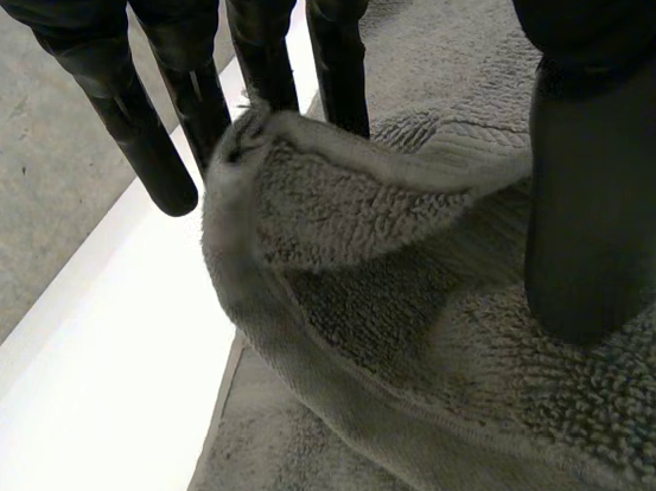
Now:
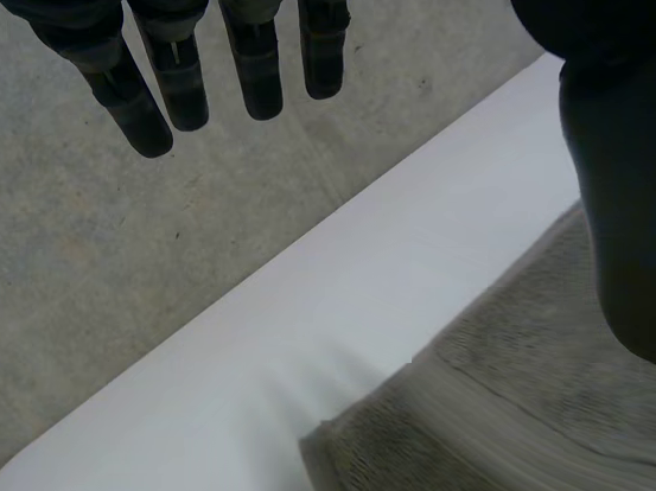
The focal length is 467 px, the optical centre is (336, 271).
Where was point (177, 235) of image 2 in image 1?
[23, 170]
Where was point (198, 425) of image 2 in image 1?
[88, 334]
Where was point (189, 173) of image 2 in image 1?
[11, 98]
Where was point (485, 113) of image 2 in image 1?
out of view
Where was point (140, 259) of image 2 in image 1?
out of view
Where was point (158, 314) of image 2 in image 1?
[33, 258]
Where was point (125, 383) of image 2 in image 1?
[19, 333]
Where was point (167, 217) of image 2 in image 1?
[4, 152]
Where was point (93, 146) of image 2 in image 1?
out of view
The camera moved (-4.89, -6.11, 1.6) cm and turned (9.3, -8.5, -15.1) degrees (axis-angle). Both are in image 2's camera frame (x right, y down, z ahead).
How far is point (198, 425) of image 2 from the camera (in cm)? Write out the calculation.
Same point in image 1: (88, 334)
Lens distortion: small
Corrected for the turn = (88, 334) rotated by (-9.3, 8.5, 15.1) degrees = (149, 350)
Parallax in y = 350 - 425 = -75 px
Pixels from centre = 350 - 271 = 79 px
Depth = (focal length × move down - pixels from centre × move ahead) / parallax = (467 × (-6.11) - 79 × 1.6) / (-75) = (-2853.37 - 126.4) / (-75) = -2979.77 / (-75) = 39.7 cm
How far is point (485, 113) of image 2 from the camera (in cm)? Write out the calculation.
Same point in image 1: out of view, so can't triangulate
Depth by eye ≈ 67.4 cm
